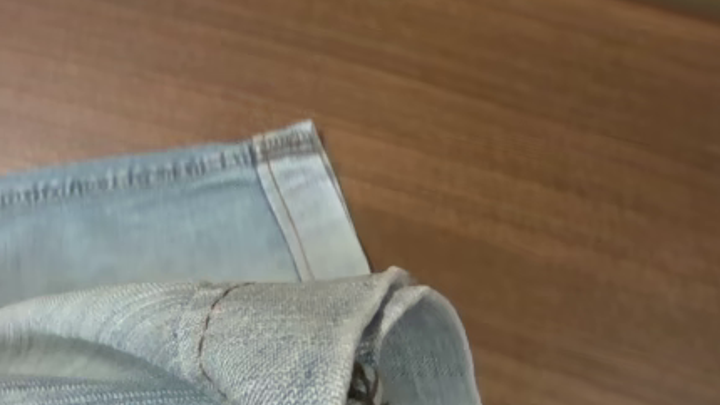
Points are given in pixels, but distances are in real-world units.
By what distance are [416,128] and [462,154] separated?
1.15 inches

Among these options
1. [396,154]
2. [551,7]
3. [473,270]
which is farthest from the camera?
[551,7]

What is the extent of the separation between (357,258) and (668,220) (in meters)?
0.163

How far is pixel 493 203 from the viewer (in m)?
0.288

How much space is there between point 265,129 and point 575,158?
168mm

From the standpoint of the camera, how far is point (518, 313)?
0.267 metres

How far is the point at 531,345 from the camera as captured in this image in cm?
26.1

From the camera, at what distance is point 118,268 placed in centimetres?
26.2

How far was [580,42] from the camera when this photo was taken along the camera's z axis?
0.332 metres

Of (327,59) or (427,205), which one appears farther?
(327,59)

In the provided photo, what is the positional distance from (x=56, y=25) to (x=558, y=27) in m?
0.300

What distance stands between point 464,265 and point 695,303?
0.373 ft

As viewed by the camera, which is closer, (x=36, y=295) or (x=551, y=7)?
(x=36, y=295)

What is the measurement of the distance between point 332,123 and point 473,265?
0.351 feet

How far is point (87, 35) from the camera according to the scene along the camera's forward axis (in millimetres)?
314

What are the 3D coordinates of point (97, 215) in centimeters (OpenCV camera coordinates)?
(-13.5, 0.6, 27.1)

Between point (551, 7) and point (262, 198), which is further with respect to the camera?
point (551, 7)

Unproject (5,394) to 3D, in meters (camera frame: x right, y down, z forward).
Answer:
(-0.156, 0.084, 0.225)

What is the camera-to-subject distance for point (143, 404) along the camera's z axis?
0.712ft

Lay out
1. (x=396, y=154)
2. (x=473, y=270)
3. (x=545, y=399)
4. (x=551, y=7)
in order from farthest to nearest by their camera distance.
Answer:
(x=551, y=7) > (x=396, y=154) > (x=473, y=270) > (x=545, y=399)

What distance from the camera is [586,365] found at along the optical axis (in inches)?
10.20

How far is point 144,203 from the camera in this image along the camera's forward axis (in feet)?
0.904

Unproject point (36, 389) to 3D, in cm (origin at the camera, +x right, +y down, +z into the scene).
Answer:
(-14.1, 8.1, 22.3)
